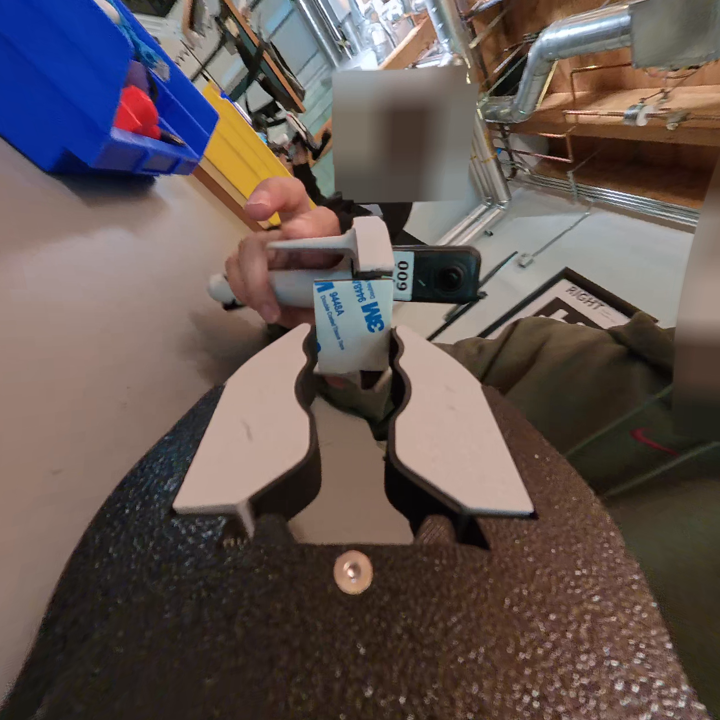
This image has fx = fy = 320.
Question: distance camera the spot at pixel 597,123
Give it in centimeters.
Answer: 265.8cm

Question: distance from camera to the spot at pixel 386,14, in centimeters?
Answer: 355.1cm

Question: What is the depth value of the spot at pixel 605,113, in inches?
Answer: 92.1in

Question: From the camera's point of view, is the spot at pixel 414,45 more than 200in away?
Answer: no

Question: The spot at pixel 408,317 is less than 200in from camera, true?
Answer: yes

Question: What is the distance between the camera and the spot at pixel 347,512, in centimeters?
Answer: 23.4cm

